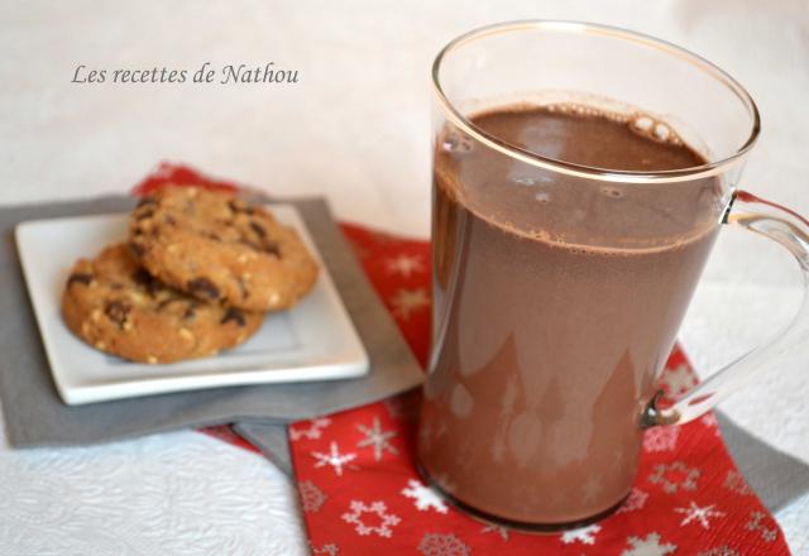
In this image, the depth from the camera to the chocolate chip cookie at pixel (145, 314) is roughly 55.5 cm.
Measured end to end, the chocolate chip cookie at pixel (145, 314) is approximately 6.3 cm.
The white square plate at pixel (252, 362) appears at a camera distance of 56.8 cm.
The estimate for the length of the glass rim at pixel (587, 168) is 9.5 cm.
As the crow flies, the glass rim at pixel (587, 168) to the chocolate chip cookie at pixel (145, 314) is 17.9 cm.
